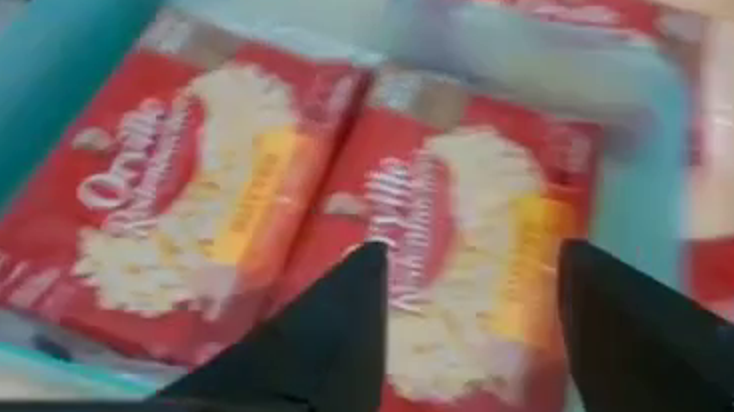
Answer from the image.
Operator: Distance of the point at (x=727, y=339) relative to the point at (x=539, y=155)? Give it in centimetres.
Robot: Approximately 21.7 cm.
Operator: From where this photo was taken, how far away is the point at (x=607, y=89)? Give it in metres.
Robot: It's roughly 0.271 m from the lens.
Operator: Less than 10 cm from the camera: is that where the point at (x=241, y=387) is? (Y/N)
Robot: Y
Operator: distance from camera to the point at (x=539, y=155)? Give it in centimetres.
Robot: About 27.9 cm from the camera.
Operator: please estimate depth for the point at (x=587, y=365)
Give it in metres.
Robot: Estimated at 0.091 m.
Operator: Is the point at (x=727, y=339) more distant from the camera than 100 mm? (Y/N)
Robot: N
